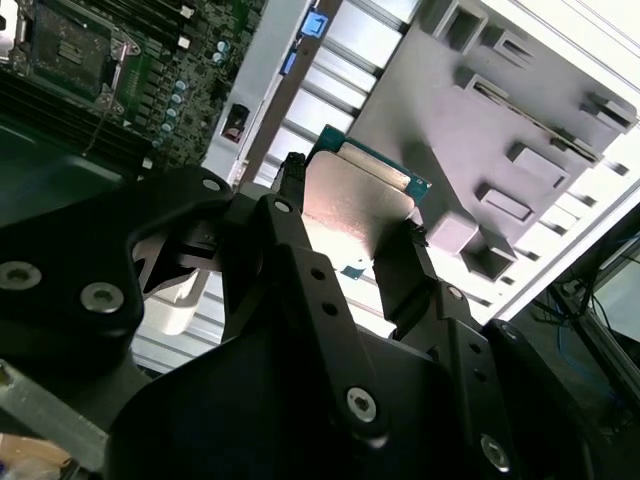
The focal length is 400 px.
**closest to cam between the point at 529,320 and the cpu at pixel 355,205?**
the cpu at pixel 355,205

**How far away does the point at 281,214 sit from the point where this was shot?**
~105 mm

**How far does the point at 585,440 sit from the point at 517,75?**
~333 mm

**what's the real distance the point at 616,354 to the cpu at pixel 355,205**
~1365 mm

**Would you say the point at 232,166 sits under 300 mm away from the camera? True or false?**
true

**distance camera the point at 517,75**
~336 mm

